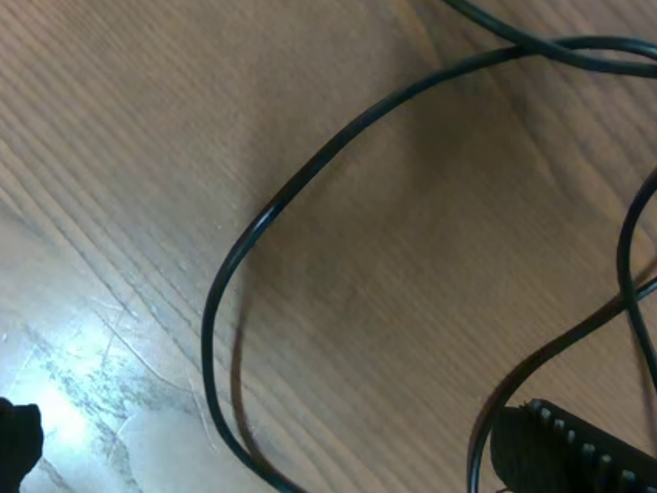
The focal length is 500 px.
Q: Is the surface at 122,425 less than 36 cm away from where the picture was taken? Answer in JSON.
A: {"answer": true}
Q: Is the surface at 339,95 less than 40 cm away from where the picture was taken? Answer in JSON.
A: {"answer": true}
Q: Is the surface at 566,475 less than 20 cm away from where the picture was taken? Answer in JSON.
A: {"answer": true}
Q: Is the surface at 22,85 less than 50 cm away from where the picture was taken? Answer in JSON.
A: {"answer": true}
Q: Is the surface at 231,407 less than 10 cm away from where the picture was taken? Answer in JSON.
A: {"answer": false}
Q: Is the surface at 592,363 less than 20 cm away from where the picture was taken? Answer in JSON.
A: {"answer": false}
